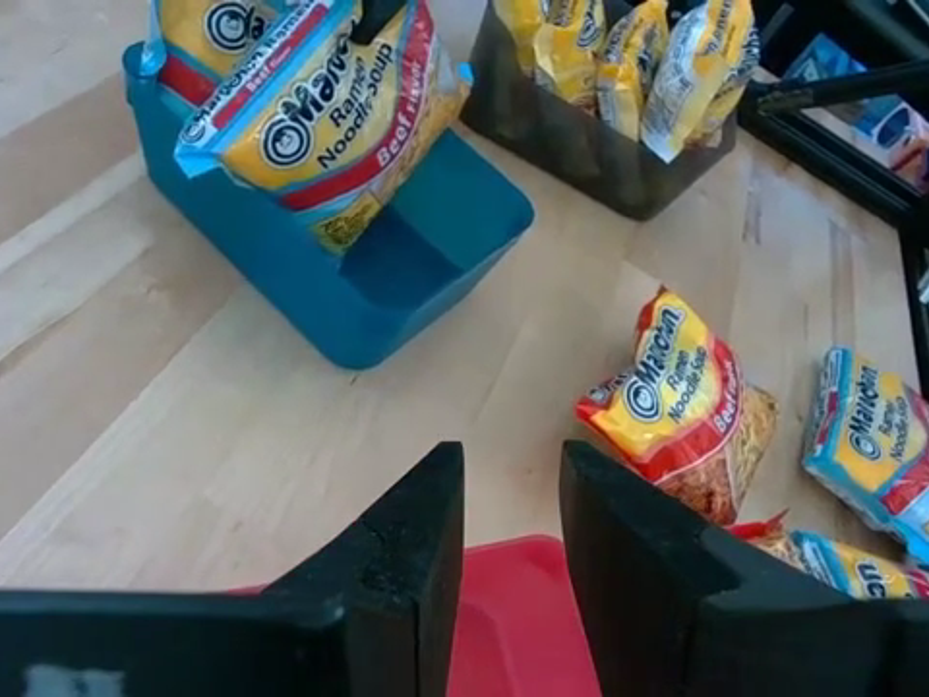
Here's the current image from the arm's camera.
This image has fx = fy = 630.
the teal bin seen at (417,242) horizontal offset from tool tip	left 3.2 centimetres
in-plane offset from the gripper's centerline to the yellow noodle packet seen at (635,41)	right 11.5 centimetres; up 11.2 centimetres
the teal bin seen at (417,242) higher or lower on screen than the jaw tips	higher
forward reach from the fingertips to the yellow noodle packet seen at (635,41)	37.8 centimetres
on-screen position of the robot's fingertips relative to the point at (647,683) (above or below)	above
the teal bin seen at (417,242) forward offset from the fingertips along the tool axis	28.8 centimetres
